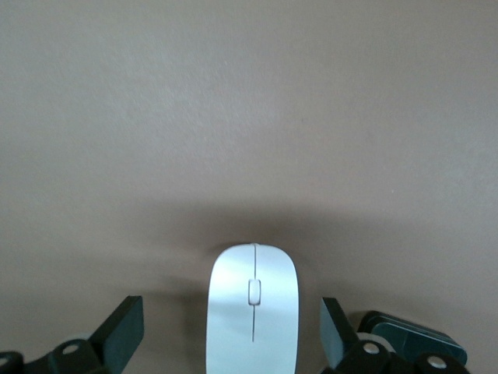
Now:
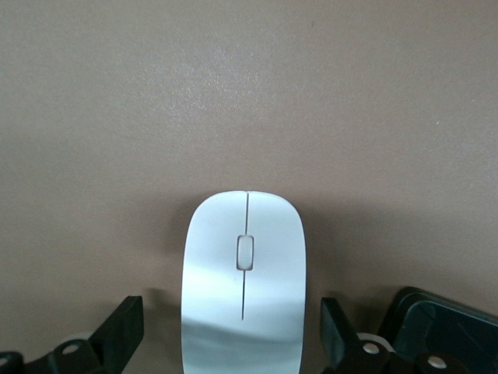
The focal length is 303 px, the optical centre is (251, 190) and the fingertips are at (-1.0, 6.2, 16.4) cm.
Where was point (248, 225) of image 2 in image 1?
[256, 271]
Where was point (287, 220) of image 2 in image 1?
[285, 267]
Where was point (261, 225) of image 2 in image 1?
[266, 271]
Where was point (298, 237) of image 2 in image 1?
[293, 280]
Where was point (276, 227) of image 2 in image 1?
[277, 273]
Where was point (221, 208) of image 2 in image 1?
[236, 258]
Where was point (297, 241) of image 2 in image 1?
[292, 283]
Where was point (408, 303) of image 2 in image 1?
[373, 324]
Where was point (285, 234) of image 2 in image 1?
[284, 277]
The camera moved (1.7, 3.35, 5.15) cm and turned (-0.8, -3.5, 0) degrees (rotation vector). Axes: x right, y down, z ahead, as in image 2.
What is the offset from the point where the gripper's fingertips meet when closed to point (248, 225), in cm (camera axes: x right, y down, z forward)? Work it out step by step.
In image 1: (256, 271)
Lens distortion: small
With the camera's turn undone = (256, 271) rotated by (0.8, 3.5, 0) degrees = (275, 267)
Disparity in y = 267 − 225 = 42 px
Pixels from centre = 267 − 190 = 77 px
Depth = (focal length × move down − pixels from centre × move ahead) ÷ disparity = (303 × 3.35 − 77 × 5.15) ÷ 42 = (1015.05 − 396.55) ÷ 42 = 618.5 ÷ 42 = 14.7 cm
Right of the camera = (x − centre x) × depth ÷ focal length = (248 − 251) × 14.7 ÷ 303 = -0.1 cm
Down from the camera = (y − centre y) × depth ÷ focal length = (225 − 190) × 14.7 ÷ 303 = 1.7 cm
Offset = (right, down, depth) − fingertips = (-0.1, 1.7, 14.7) − (-1.0, 6.2, 16.4) = (0.9, -4.5, -1.7) cm
If I closed now, would that point be between the fingertips? no
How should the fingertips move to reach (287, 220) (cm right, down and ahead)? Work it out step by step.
In image 1: (285, 267)
Lens distortion: small
With the camera's turn undone = (285, 267) rotated by (0.8, 3.5, 0) degrees = (304, 263)
Disparity in y = 263 − 220 = 43 px
Pixels from centre = 263 − 190 = 73 px
Depth = (focal length × move down − pixels from centre × move ahead) ÷ disparity = (303 × 3.35 − 73 × 5.15) ÷ 43 = (1015.05 − 375.95) ÷ 43 = 639.1 ÷ 43 = 14.9 cm
Right of the camera = (x − centre x) × depth ÷ focal length = (287 − 251) × 14.9 ÷ 303 = 1.8 cm
Down from the camera = (y − centre y) × depth ÷ focal length = (220 − 190) × 14.9 ÷ 303 = 1.5 cm
Offset = (right, down, depth) − fingertips = (1.8, 1.5, 14.9) − (-1.0, 6.2, 16.4) = (2.8, -4.7, -1.5) cm
If I closed now, would that point be between the fingertips? no
